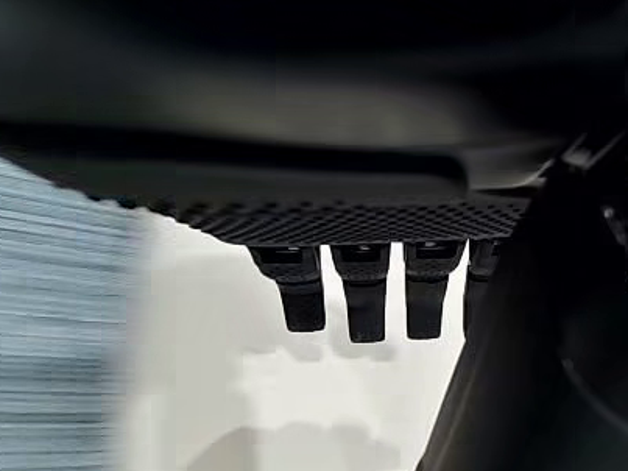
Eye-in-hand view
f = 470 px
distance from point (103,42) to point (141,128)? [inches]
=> 0.4 inches
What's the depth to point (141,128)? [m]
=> 0.067 meters
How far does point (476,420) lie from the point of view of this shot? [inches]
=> 2.7 inches
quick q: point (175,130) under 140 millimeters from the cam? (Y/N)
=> Y
